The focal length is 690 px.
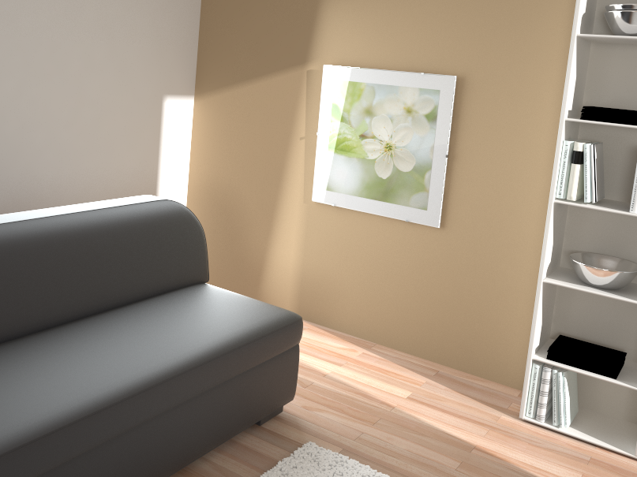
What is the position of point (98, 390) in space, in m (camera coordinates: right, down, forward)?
(-0.69, 0.47, 2.22)

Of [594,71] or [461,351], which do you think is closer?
[594,71]

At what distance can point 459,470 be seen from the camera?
2917 millimetres

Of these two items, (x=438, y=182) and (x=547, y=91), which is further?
(x=438, y=182)

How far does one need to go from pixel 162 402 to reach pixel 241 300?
83 centimetres

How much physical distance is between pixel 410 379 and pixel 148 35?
8.19 feet

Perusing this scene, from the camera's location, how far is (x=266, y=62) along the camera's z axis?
166 inches

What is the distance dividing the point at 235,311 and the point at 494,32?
189 centimetres

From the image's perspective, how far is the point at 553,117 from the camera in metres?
3.38

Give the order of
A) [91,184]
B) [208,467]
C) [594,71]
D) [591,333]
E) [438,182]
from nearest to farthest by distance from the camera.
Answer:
[208,467], [594,71], [591,333], [438,182], [91,184]

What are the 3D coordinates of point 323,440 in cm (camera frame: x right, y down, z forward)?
(2, 84, 303)

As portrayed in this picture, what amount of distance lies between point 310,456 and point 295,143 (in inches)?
77.8

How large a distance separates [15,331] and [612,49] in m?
2.81

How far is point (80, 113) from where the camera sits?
3811 mm

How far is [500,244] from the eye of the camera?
11.9 ft

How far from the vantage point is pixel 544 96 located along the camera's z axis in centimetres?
338

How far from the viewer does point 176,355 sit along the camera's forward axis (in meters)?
2.53

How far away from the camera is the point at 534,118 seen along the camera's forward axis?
3425 mm

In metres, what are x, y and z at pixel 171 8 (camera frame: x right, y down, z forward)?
(-0.92, -1.44, 4.21)

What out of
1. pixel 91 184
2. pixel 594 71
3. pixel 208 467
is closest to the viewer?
pixel 208 467

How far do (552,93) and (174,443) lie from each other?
2.33 metres

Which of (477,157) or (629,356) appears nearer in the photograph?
(629,356)

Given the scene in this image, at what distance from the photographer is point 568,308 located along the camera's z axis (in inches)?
138
